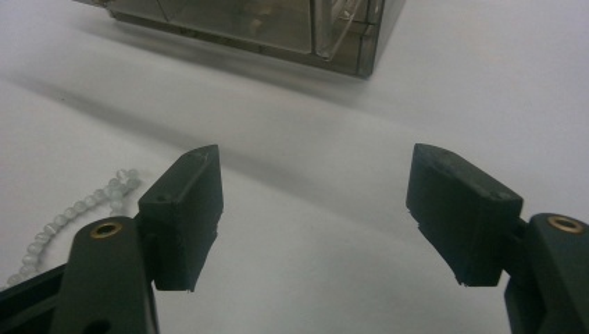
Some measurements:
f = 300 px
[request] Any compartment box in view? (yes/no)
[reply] Yes
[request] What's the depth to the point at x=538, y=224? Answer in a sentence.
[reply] It's about 65 mm away.
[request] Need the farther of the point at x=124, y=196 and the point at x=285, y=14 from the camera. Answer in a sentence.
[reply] The point at x=124, y=196 is more distant.
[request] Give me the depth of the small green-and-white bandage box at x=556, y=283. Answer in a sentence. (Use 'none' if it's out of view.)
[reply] none
